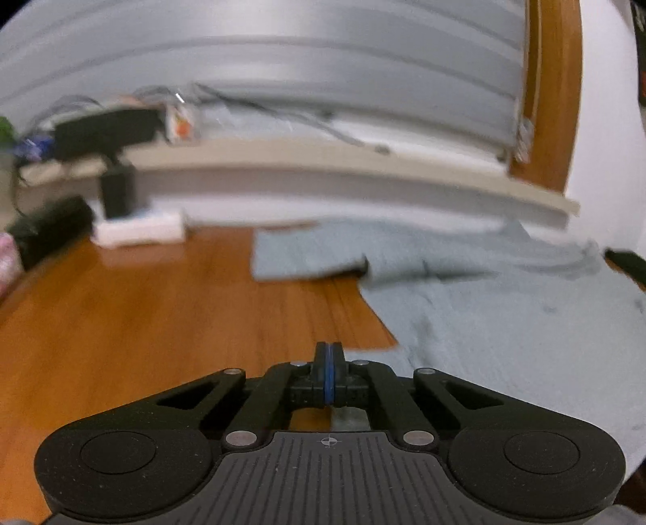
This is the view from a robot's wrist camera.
What is the distance between the camera and the wooden tabletop near (x=141, y=323)? Answer in a sentence.

In camera coordinates, the wooden tabletop near (x=141, y=323) has a depth of 20.1 centimetres.

Estimate the distance that separates the wooden tabletop near (x=141, y=323) and the spot at (x=145, y=368). Answer in a sentence.

The segment joining the wooden tabletop near (x=141, y=323) and the spot at (x=145, y=368) has a length of 4.9 centimetres.

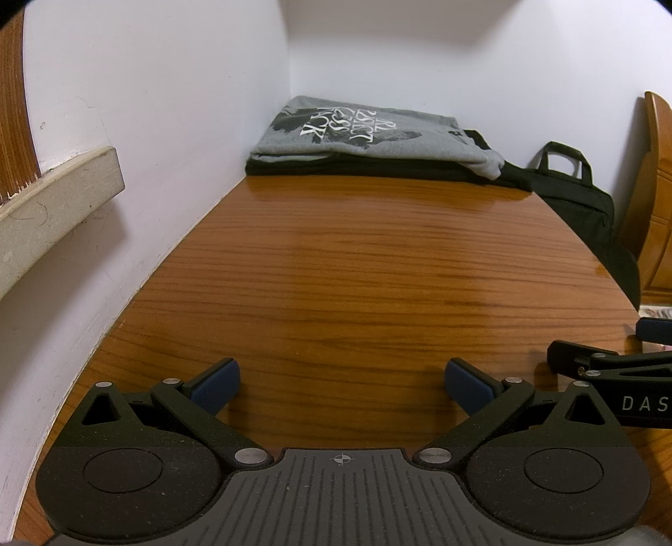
What is the distance between the camera and the glossy wooden counter near (x=377, y=272)? Answer in a sentence.

In camera coordinates, the glossy wooden counter near (x=377, y=272) has a depth of 21.0 centimetres.

Estimate the distance that separates the glossy wooden counter near (x=377, y=272) and the spot at (x=232, y=149). Answer in a sentence.

The segment joining the glossy wooden counter near (x=377, y=272) and the spot at (x=232, y=149) has a length of 23.4 centimetres.

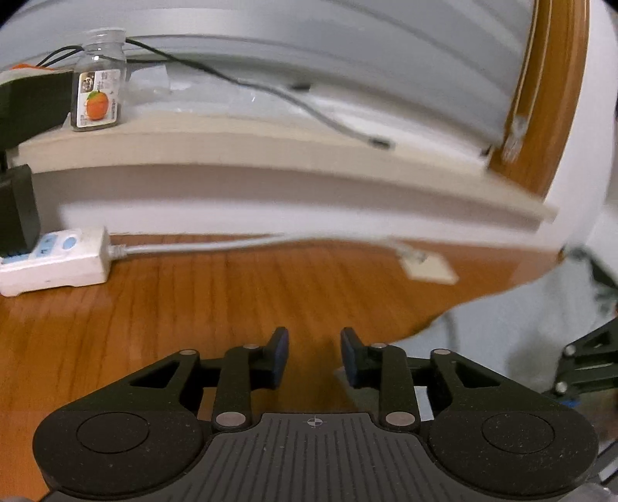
What is the distance between the camera and the spot at (x=393, y=313)? Answer in a sentence.

In camera coordinates, the spot at (x=393, y=313) has a depth of 22.6 centimetres.

Estimate the distance that separates the spot at (x=393, y=313) and the pale windowsill near (x=270, y=151). Answer in a sentence.

The segment joining the spot at (x=393, y=313) and the pale windowsill near (x=270, y=151) has a length of 16.2 centimetres.

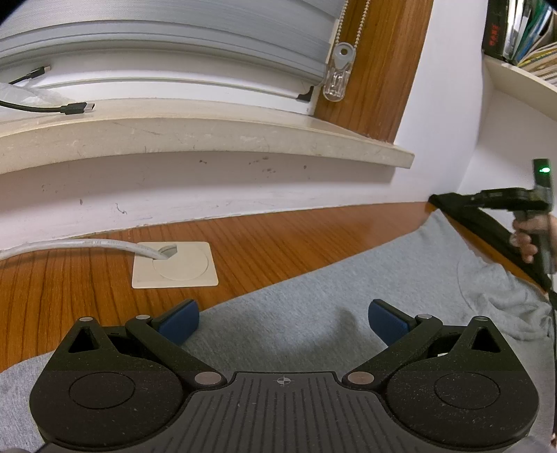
What is the distance between the camera and the pale stone windowsill near (x=208, y=139)? Answer in a sentence.

In camera coordinates, the pale stone windowsill near (x=208, y=139) has a depth of 17.8 centimetres.

Estimate the distance that separates the grey knit garment near (x=313, y=306) and the black cloth near (x=487, y=226). Answer in a sentence.

The segment joining the grey knit garment near (x=313, y=306) and the black cloth near (x=487, y=226) has a length of 62.2 centimetres.

